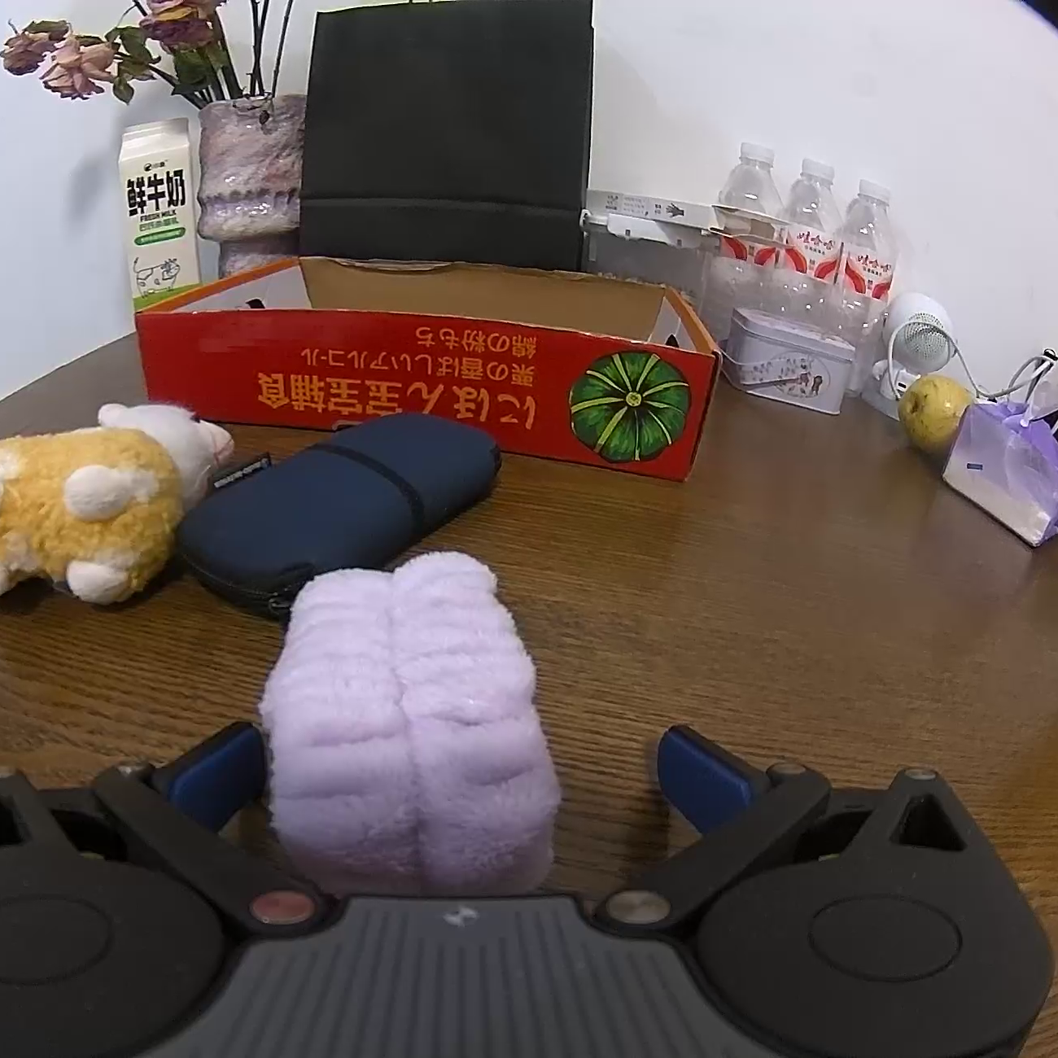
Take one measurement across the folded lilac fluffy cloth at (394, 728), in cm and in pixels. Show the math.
Real size ≈ 5.6 cm
Edges: (267, 739), (538, 717)
Size in pixels = √((538 - 267)² + (739 - 717)²) = 272 px
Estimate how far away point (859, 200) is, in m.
0.395
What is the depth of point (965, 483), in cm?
32.7
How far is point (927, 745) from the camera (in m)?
0.161
